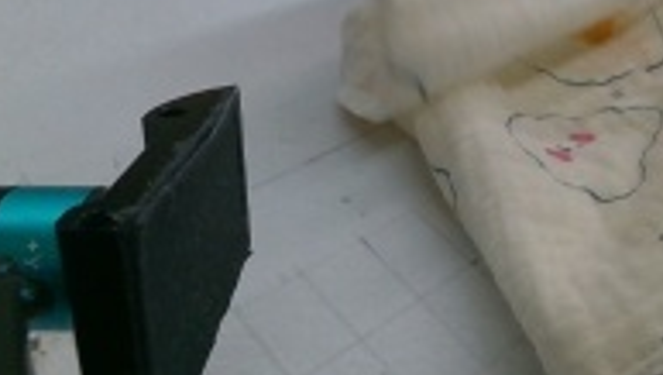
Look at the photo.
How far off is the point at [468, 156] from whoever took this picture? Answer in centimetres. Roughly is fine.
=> 21 cm.
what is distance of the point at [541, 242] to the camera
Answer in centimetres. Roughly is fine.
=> 18 cm.
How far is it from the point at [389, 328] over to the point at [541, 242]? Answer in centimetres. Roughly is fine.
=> 4 cm.
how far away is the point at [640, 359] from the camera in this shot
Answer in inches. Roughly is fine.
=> 6 in.
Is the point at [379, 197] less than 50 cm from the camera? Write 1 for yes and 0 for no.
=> 1
